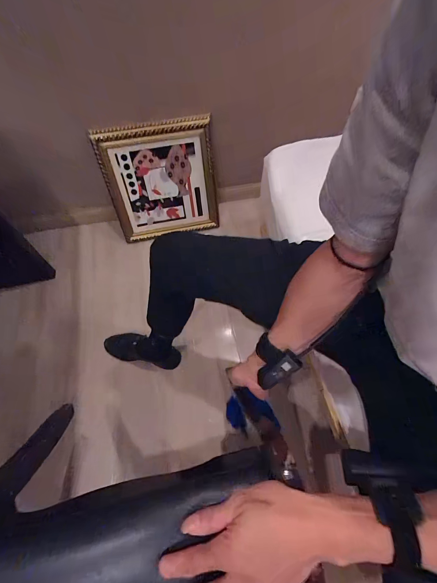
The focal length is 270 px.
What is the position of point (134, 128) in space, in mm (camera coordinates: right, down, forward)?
(-303, -586, 973)

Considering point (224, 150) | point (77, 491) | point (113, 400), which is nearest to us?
point (77, 491)

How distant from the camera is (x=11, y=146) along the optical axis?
1057mm

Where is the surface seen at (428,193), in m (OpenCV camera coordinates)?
(0.145, -0.068, 0.187)

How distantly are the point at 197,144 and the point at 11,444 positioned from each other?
119.7 cm

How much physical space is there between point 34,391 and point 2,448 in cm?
17.3

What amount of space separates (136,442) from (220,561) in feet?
2.297

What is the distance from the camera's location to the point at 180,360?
96.4cm

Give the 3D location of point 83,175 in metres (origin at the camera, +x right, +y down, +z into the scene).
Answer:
(-0.592, -0.509, 1.182)

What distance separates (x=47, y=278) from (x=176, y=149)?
30.44 inches

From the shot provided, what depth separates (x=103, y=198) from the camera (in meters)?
1.339

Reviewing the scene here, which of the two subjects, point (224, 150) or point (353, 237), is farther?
point (224, 150)

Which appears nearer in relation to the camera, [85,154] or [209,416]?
[209,416]

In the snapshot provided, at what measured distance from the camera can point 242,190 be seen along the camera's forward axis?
55.87 inches

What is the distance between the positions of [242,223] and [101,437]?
43.50 inches

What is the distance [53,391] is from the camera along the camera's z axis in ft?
3.049

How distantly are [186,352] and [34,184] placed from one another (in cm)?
104.3

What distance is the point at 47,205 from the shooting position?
1.340 m

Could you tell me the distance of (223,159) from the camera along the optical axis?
1.472 metres

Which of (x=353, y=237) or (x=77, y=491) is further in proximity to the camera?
(x=77, y=491)

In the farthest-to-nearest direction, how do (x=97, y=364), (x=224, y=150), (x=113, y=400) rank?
1. (x=224, y=150)
2. (x=97, y=364)
3. (x=113, y=400)

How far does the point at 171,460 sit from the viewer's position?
825 millimetres

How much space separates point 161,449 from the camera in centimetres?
84.3
